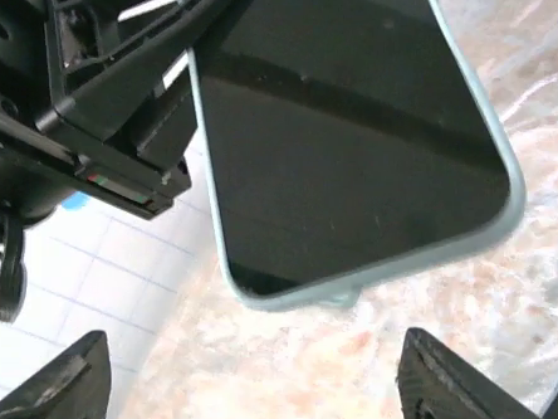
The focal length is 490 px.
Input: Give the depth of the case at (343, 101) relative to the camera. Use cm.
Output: That's 12.6 centimeters.
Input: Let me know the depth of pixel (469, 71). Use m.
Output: 0.115 meters or so.
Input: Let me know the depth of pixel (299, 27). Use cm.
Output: Depth: 14.0 centimeters.
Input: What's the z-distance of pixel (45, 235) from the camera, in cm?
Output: Somewhere near 69.7 centimeters.
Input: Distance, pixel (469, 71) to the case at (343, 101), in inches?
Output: roughly 1.2 inches
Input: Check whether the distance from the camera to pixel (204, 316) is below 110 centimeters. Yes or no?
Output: Yes.
